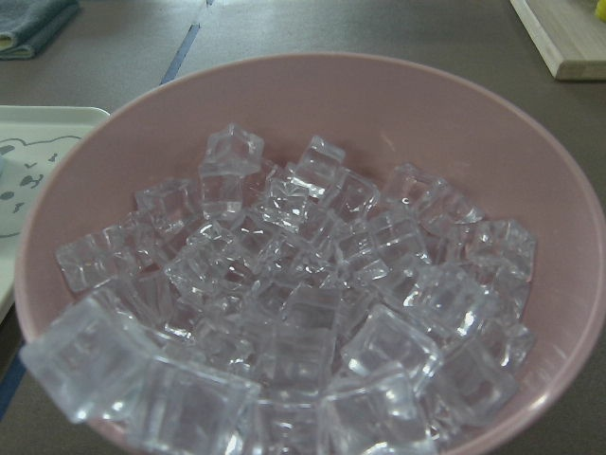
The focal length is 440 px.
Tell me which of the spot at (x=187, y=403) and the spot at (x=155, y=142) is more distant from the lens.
the spot at (x=155, y=142)
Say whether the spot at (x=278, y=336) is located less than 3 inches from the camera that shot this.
no
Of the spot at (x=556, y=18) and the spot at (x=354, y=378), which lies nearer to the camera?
the spot at (x=354, y=378)
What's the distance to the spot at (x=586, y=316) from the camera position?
5.0 inches
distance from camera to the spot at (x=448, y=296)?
6.5 inches
